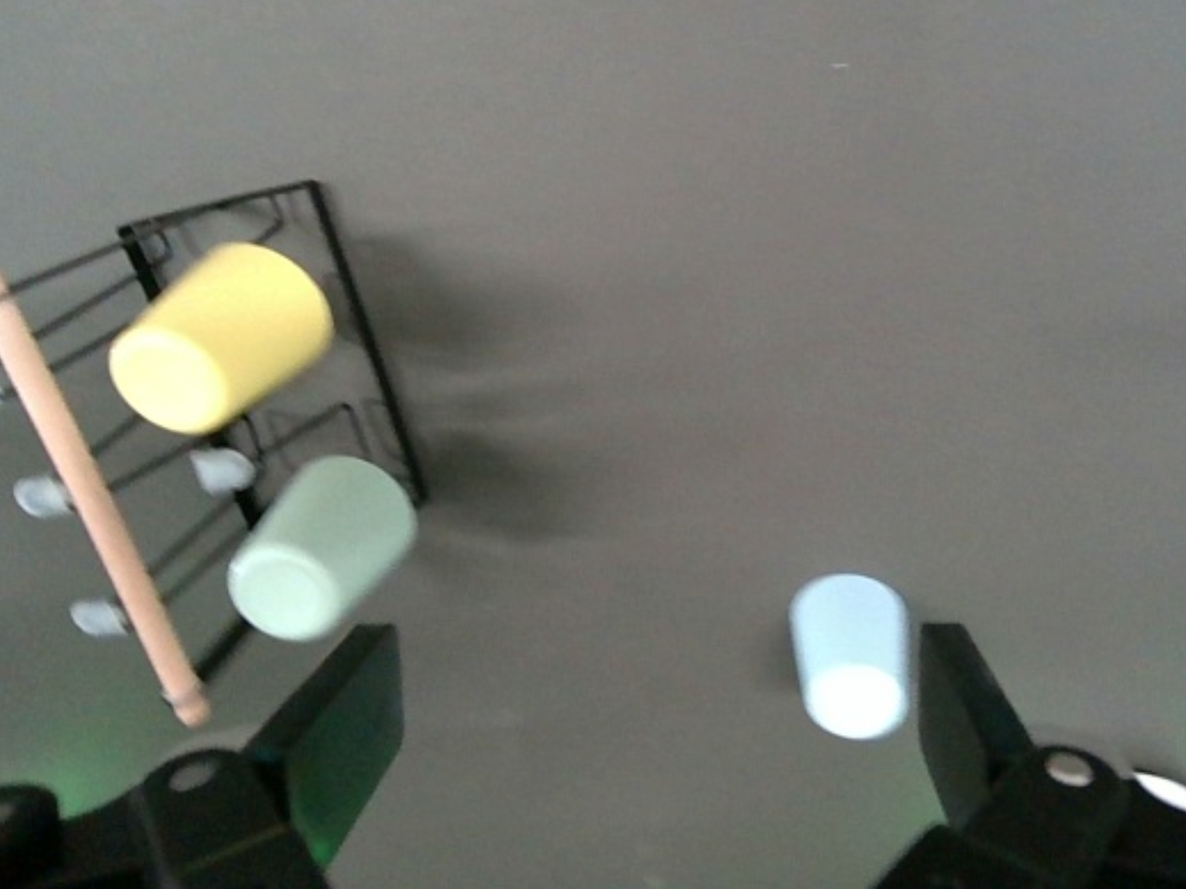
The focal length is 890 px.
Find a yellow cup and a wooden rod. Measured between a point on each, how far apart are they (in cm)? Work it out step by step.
Yellow cup: pixel (241, 323), depth ≈ 41.9 cm
Wooden rod: pixel (1, 318), depth ≈ 38.6 cm
Offset in the image plane ≈ 9.0 cm
Depth offset = 41.9 - 38.6 = 3.3 cm
Distance = √(offset in the image plane² + depth offset²) = √(9.0² + 3.3²) = 9.6 cm
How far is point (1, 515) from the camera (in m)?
0.641
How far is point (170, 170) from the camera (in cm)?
53.7
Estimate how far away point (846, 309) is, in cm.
53.9
